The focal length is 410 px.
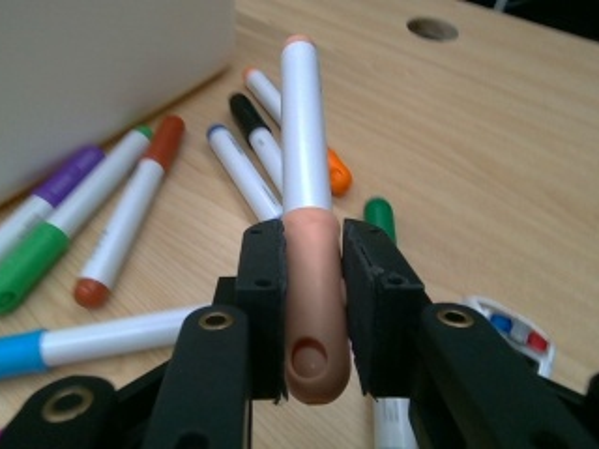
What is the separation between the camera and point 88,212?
20.9cm

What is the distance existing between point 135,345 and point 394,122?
0.740 feet

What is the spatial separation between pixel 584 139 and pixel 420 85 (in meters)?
0.12

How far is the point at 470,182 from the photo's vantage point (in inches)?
10.37

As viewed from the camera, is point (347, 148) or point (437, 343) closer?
point (437, 343)

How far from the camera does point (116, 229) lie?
0.648 ft

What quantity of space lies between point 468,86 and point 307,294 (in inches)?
12.20

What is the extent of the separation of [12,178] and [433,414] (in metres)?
0.23

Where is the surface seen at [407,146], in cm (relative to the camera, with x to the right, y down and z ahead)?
(7.3, -5.3, 28.0)

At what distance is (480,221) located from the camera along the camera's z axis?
242mm

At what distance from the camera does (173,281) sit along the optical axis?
7.80 inches

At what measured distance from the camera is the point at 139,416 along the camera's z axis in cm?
6.2

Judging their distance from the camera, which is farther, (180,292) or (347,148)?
(347,148)

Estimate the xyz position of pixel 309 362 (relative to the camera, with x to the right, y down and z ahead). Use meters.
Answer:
(0.002, 0.028, 0.083)

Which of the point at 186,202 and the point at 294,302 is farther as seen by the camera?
the point at 186,202

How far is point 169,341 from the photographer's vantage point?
17.1 cm

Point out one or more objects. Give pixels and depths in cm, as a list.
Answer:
- peach-capped marker (307, 214): 10.2 cm

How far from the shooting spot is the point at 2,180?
20.0cm
